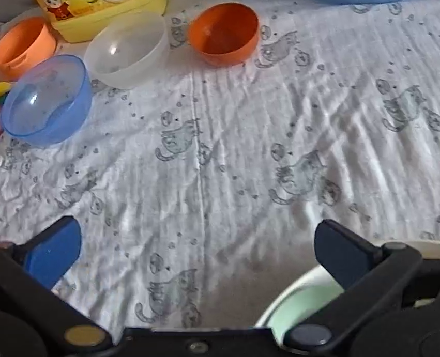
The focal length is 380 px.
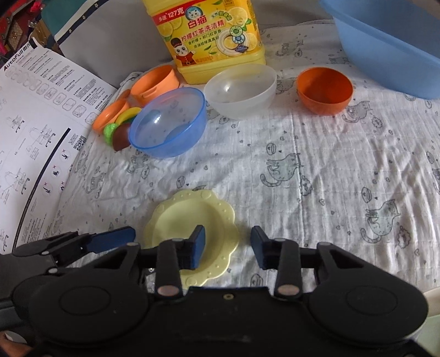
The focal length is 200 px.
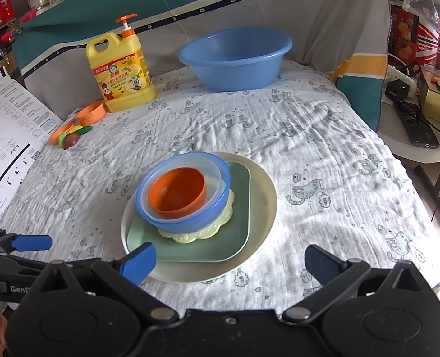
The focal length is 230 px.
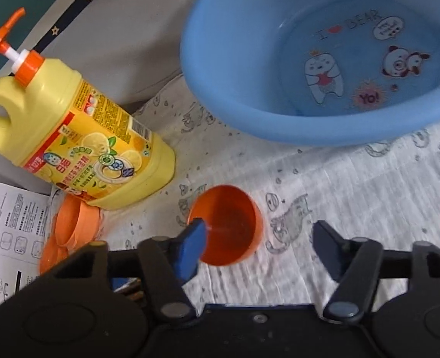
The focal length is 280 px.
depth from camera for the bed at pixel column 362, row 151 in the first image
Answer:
27.1 centimetres
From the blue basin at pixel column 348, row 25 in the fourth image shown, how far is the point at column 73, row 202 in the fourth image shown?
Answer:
46.2 centimetres
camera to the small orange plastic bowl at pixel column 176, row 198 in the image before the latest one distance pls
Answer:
25.1 centimetres
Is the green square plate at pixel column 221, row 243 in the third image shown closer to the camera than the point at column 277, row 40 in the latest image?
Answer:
Yep
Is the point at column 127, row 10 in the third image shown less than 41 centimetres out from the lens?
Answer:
Nope
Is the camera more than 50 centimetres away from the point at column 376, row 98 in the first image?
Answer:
Nope
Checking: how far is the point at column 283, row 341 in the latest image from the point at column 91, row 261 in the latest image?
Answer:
6.6 centimetres
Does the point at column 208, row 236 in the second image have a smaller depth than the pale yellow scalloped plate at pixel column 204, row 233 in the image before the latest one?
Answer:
Yep
